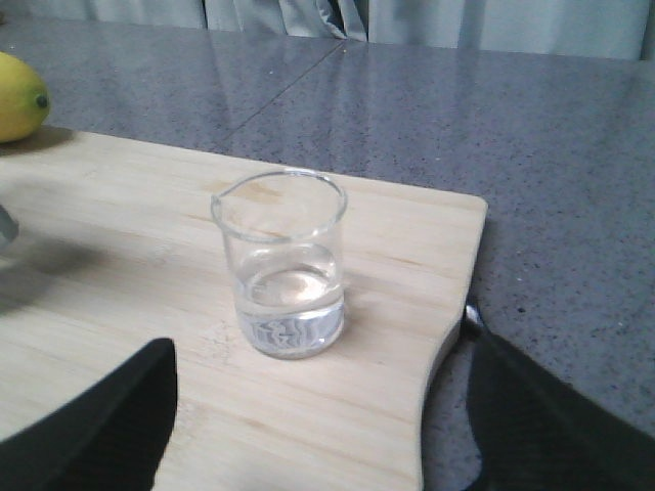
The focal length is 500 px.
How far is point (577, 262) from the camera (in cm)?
26.7
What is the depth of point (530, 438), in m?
0.087
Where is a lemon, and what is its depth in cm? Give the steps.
Position in the image: (24, 91)
Opposite edges: (25, 63), (25, 136)
Apparent size = 136 - 63 = 73 px
Physical size: about 4.9 cm
Depth = focal length * physical size / apparent size = 500 * 4.9 / 73 = 33.6 cm
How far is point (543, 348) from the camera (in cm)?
22.1
